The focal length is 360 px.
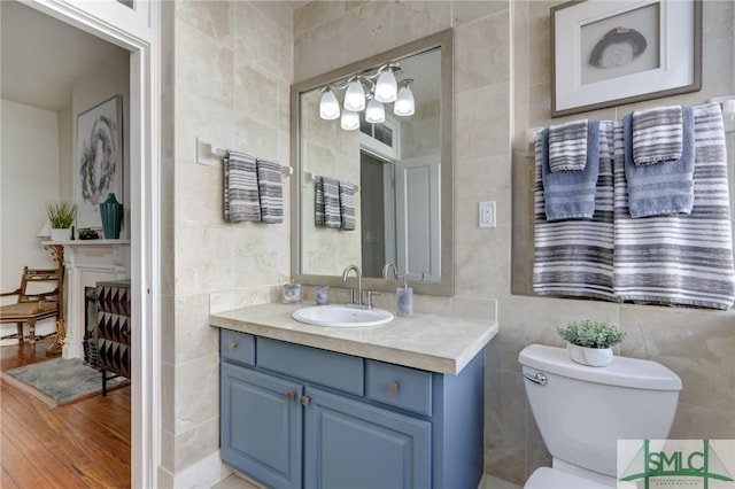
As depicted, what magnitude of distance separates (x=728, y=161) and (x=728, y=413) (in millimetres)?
858

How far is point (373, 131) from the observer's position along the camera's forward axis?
1.91m

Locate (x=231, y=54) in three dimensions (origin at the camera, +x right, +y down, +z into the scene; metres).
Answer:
(-0.69, -0.97, 1.81)

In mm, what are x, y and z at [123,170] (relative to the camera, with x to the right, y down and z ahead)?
(-1990, -604, 2912)

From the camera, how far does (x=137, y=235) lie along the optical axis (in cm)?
162

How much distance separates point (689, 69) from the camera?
4.14ft

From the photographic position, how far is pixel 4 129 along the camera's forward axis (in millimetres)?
3893

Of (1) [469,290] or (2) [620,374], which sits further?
(1) [469,290]

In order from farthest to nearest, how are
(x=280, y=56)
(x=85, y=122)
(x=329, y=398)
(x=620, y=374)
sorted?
(x=85, y=122) > (x=280, y=56) > (x=329, y=398) > (x=620, y=374)

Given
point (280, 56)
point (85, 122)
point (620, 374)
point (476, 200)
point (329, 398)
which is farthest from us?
point (85, 122)

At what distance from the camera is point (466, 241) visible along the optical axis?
5.33ft

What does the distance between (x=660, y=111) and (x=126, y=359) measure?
119 inches

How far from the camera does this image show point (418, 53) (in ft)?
5.81

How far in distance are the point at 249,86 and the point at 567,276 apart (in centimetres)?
180

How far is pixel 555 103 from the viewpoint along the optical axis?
4.94ft

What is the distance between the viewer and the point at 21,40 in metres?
2.68

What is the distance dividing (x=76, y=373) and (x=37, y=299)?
5.20ft

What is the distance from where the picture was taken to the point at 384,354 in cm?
120

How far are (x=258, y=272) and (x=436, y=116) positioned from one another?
1.23 metres

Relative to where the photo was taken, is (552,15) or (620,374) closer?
(620,374)

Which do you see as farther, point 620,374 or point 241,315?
point 241,315

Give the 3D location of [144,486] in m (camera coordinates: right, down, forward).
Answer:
(-1.01, 1.10, 1.62)

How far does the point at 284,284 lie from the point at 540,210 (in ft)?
4.68
